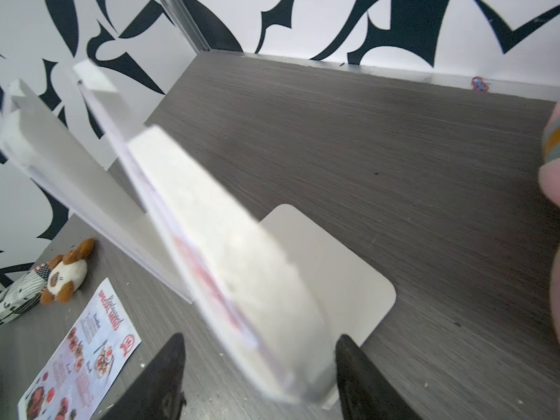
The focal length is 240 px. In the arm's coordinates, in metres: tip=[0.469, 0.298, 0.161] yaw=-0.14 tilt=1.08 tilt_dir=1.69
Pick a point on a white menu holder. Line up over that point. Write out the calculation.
White menu holder: at (38, 143)
Going straight down, the gripper lands at: (339, 357)
Error right in the picture ≈ -0.113 m
Error up in the picture ≈ 0.093 m
Picture right, in the arm's axes = (cos(yaw), sin(yaw)) = (cos(-0.14), sin(-0.14)) = (0.990, -0.140)
Picture up, in the arm's axes = (-sin(yaw), cos(yaw)) = (0.140, 0.990)
Move = error right · picture right + error up · picture up = -0.113 · (0.990, -0.140) + 0.093 · (0.140, 0.990) = (-0.099, 0.108) m
Goal = tip + move = (0.469, 0.298) + (-0.099, 0.108) = (0.370, 0.406) m
Distance to move = √((-0.099)² + 0.108²) = 0.147 m
Lined up before the move (within 0.02 m)? 0.147 ≥ 0.02, so no
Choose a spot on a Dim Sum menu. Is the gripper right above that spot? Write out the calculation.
Dim Sum menu: at (66, 391)
Going straight down, the gripper lands at: (339, 357)
Error right in the picture ≈ -0.370 m
Error up in the picture ≈ -0.035 m
Picture right, in the arm's axes = (cos(yaw), sin(yaw)) = (cos(-0.14), sin(-0.14)) = (0.990, -0.140)
Picture up, in the arm's axes = (-sin(yaw), cos(yaw)) = (0.140, 0.990)
Move = error right · picture right + error up · picture up = -0.370 · (0.990, -0.140) + (-0.035) · (0.140, 0.990) = (-0.371, 0.017) m
Goal = tip + move = (0.469, 0.298) + (-0.371, 0.017) = (0.098, 0.315) m
Distance to move = √((-0.371)² + 0.017²) = 0.371 m
Lined up (within 0.02 m)? 0.371 ≥ 0.02, so no
